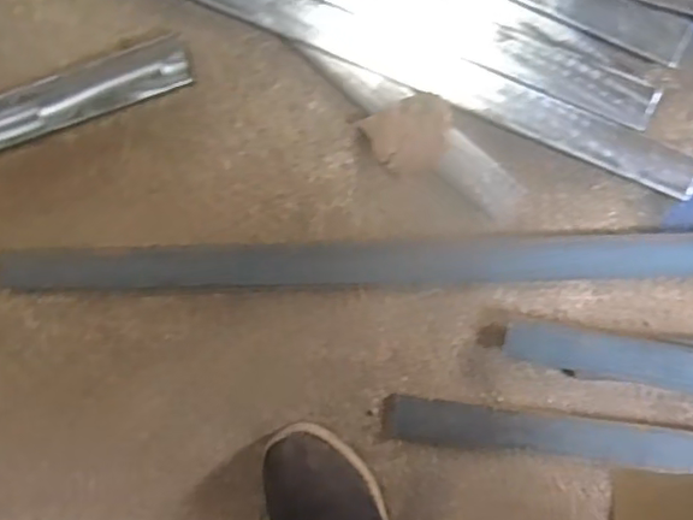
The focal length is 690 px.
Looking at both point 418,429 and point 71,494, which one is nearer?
point 418,429

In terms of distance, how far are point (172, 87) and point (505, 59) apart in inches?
12.50

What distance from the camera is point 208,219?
2.248 feet

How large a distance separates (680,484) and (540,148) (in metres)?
0.388

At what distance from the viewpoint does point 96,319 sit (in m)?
0.719

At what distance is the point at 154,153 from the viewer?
0.688 meters

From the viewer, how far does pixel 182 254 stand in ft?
2.270

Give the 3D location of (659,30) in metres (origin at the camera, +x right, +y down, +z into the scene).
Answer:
(0.264, -0.193, 0.563)

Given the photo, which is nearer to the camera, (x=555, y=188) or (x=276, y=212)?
(x=555, y=188)

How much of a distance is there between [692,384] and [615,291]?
4.08 inches

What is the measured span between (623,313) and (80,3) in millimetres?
595

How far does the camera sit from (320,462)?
2.073 feet

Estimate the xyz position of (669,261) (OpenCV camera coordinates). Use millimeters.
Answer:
(287, 2, 593)

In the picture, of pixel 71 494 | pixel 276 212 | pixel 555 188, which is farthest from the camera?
pixel 71 494

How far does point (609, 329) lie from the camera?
605 mm

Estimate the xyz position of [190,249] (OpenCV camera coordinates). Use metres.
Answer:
(-0.151, -0.010, 0.691)

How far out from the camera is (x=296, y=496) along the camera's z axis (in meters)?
0.626

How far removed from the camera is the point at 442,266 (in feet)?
2.094

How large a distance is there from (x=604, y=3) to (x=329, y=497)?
0.490m

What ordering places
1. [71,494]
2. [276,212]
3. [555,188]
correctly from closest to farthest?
[555,188] → [276,212] → [71,494]

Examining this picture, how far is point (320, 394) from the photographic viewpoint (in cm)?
67.3

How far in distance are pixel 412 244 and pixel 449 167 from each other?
7.9cm

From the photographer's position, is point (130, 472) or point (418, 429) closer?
point (418, 429)
